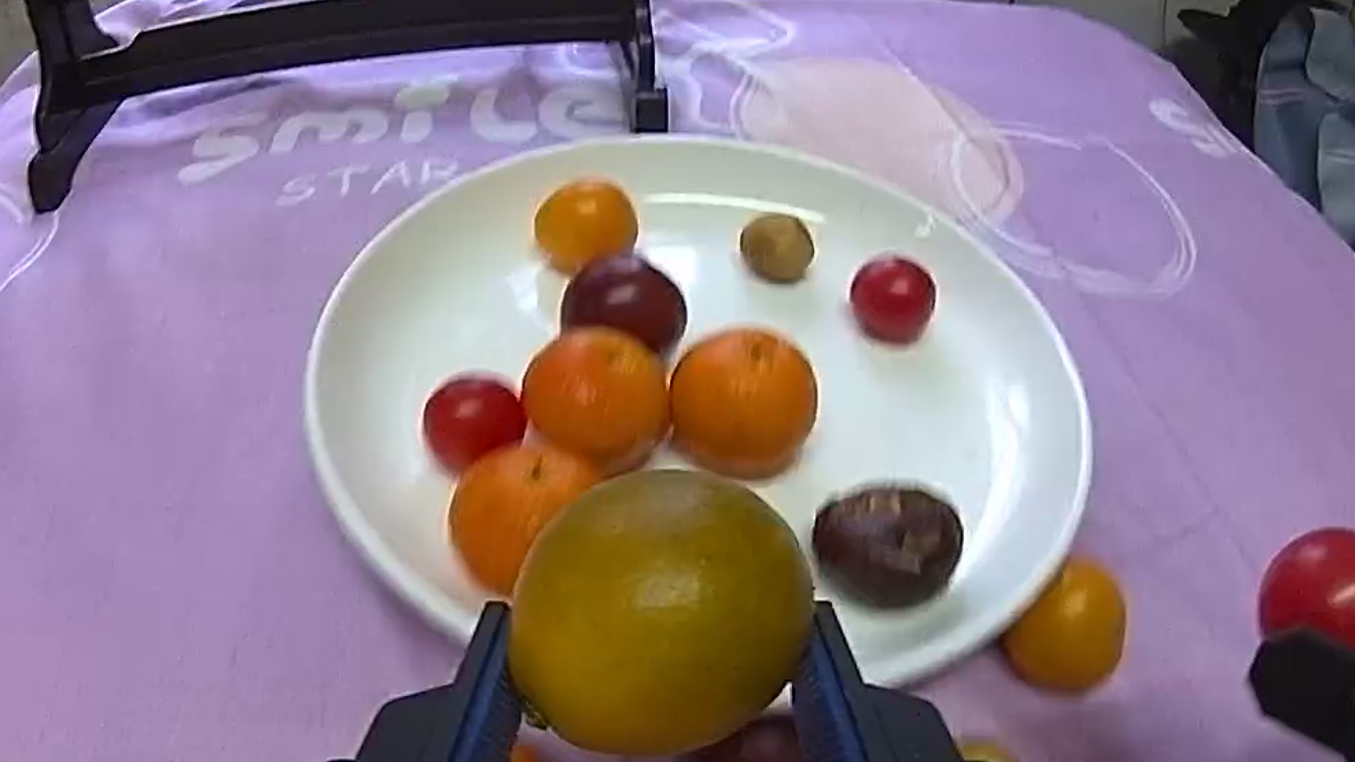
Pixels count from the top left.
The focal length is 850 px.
Which side edge of the frame is the white plate at pixel <998, 368> closest to: left or right?
a. left
b. right
Answer:
b. right
Hit the white plate at pixel <998, 368> sideways toward the nearest side edge of the frame. Which way is that, right or left?
a. left
b. right
Answer:
b. right
